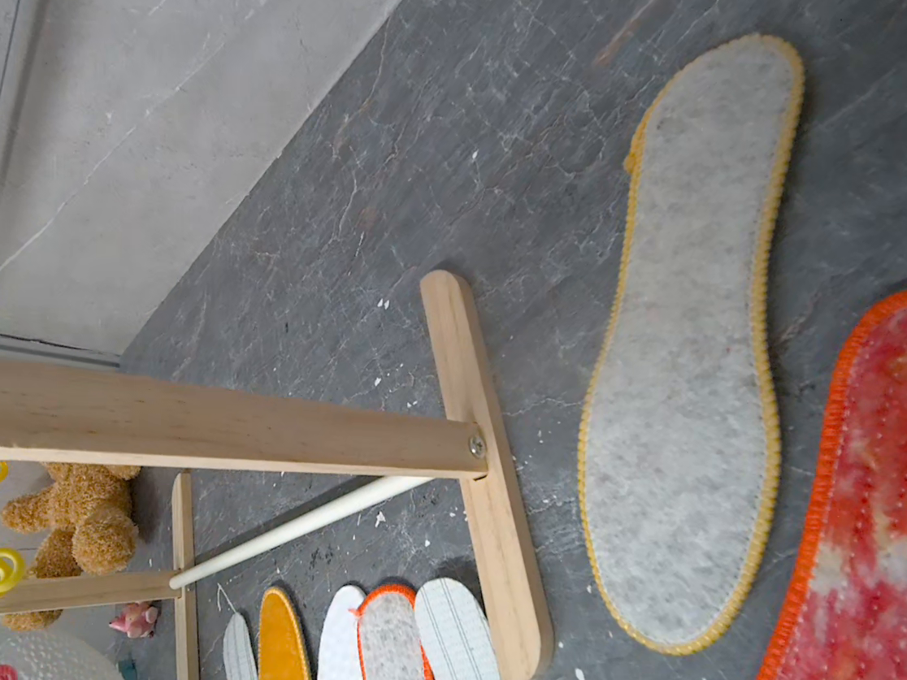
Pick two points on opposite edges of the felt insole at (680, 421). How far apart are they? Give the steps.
True size ≈ 23.9 cm
Edge pixels: (667, 652), (703, 54)
Size in pixels = √((703 − 667)² + (652 − 54)²) = 599 px
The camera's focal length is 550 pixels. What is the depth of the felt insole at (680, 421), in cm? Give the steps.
Distance from the camera = focal length × true size / size in pixels = 550 × 23.9 / 599 = 21.9 cm
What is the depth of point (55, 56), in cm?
45.0
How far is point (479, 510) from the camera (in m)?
0.298
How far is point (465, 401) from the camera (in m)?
0.313
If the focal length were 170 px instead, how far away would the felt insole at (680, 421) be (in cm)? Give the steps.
Distance from the camera = focal length × true size / size in pixels = 170 × 23.9 / 599 = 6.8 cm
